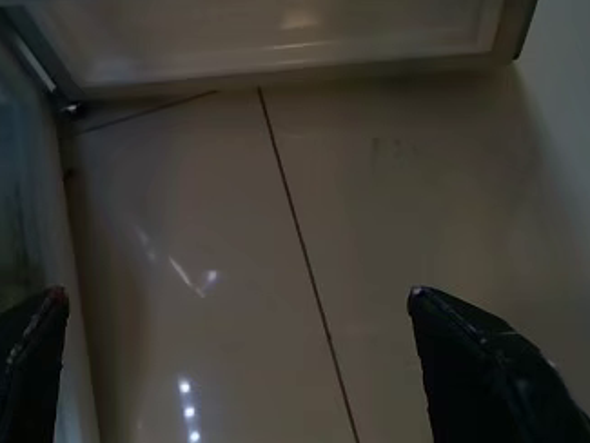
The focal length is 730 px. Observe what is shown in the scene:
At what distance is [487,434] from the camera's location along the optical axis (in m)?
0.087

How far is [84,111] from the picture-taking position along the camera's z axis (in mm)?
814

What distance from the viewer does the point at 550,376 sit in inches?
3.42

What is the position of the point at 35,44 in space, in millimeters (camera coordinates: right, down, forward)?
(-246, -169, 670)

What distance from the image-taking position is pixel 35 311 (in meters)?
0.093

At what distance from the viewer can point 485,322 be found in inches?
3.88

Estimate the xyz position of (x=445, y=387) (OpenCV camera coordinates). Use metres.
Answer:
(0.020, 0.022, 0.102)

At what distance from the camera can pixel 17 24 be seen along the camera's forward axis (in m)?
0.619

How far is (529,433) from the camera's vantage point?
79 millimetres

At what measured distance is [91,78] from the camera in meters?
0.780

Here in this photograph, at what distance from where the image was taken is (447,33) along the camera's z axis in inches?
29.36
